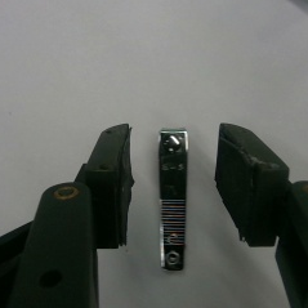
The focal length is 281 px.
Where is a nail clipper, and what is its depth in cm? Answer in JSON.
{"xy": [173, 197], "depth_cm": 11.5}
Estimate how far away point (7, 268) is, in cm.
6.2
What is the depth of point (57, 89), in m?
0.14
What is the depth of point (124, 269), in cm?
11.8
